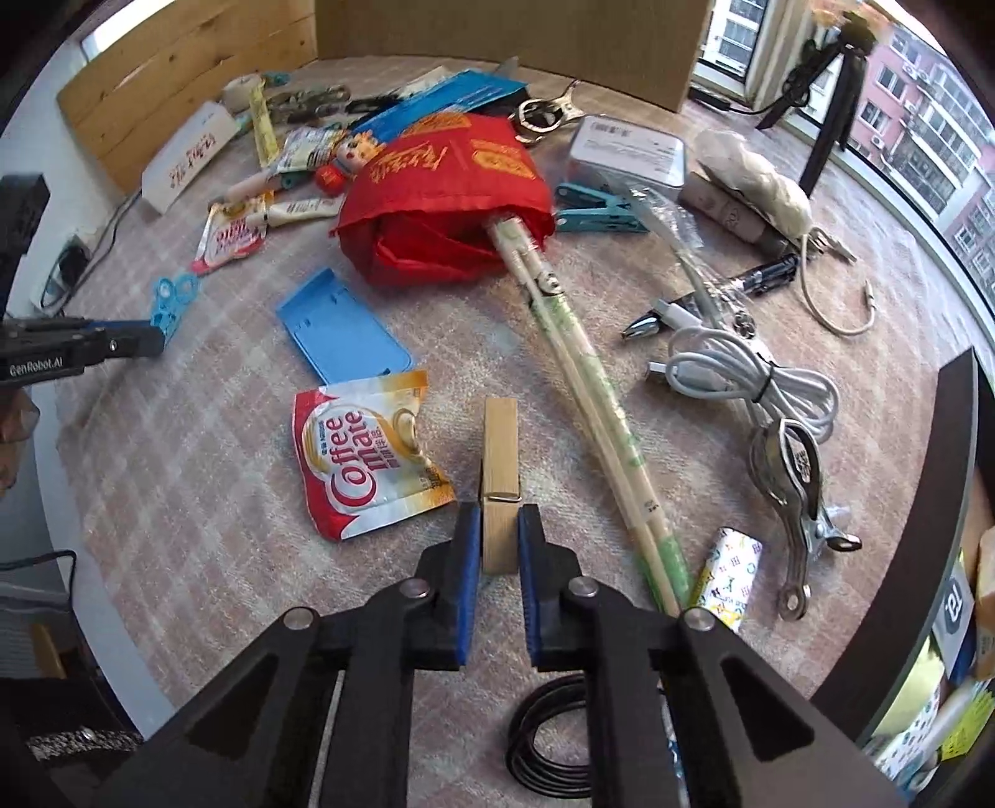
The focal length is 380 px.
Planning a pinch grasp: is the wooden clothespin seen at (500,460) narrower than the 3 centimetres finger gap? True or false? True.
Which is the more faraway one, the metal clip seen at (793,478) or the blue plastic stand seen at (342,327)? blue plastic stand
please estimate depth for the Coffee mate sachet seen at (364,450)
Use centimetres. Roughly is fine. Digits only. 13
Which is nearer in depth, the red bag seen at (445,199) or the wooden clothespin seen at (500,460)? wooden clothespin
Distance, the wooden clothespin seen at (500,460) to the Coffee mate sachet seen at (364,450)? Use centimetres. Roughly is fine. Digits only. 5
